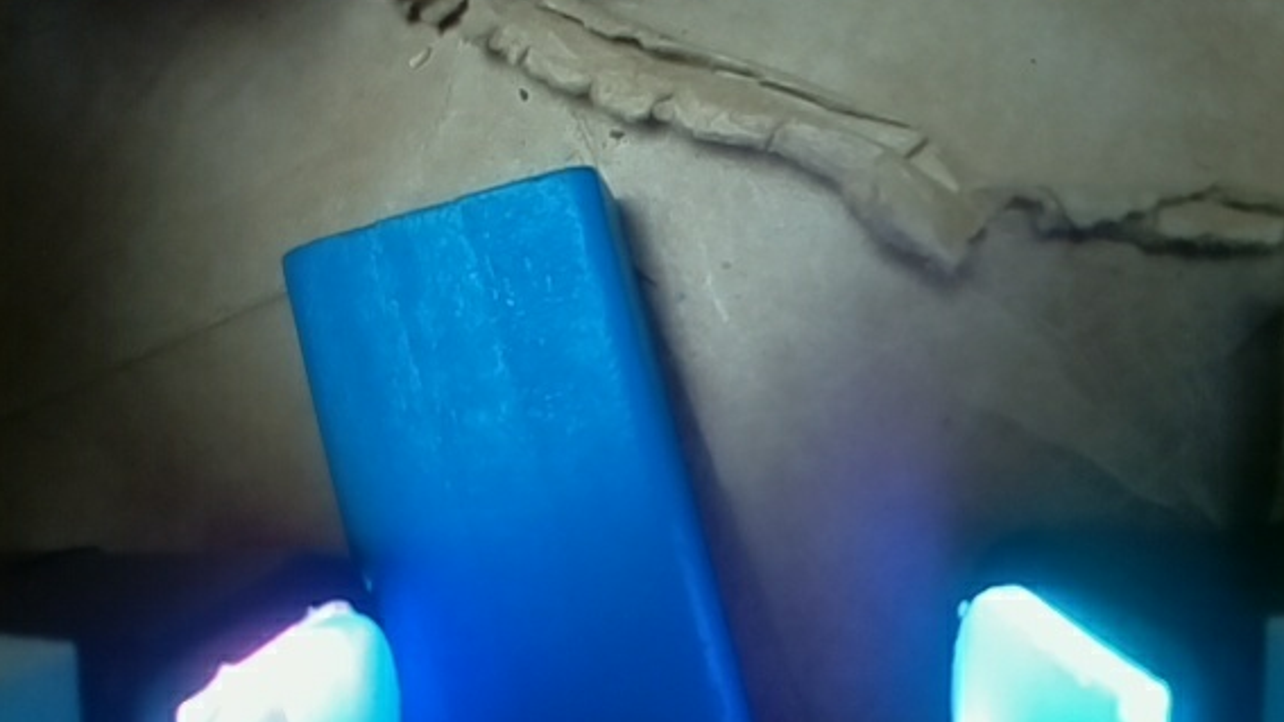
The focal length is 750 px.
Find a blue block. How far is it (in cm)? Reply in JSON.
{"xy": [515, 487], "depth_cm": 7.1}
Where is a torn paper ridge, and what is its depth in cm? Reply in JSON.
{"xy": [859, 168], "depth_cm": 8.1}
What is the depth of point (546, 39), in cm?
8.3
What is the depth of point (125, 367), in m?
0.087
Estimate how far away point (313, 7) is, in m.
0.085
